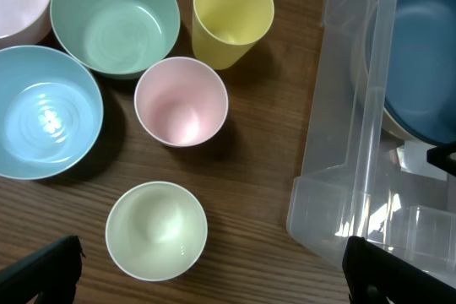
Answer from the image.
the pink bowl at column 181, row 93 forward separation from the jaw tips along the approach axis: 21 cm
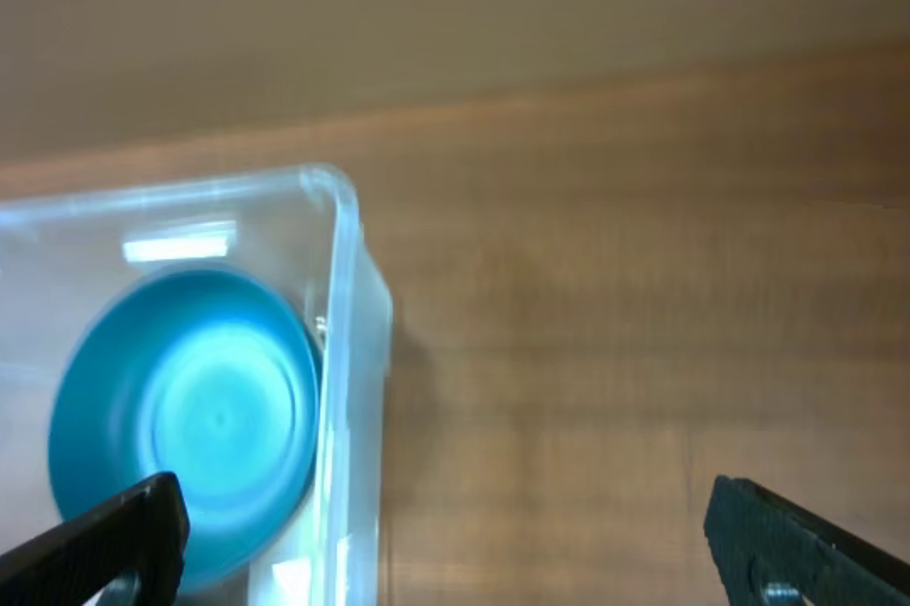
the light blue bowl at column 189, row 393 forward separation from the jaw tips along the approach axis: 26 cm
